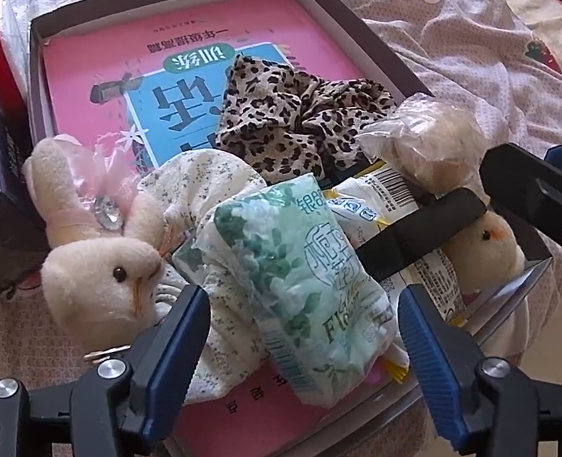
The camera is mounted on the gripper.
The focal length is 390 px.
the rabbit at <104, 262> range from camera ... 0.117 meters.
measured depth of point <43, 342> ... 0.163 meters.
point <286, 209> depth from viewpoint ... 0.133 meters.
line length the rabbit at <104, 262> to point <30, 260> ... 0.089 meters.
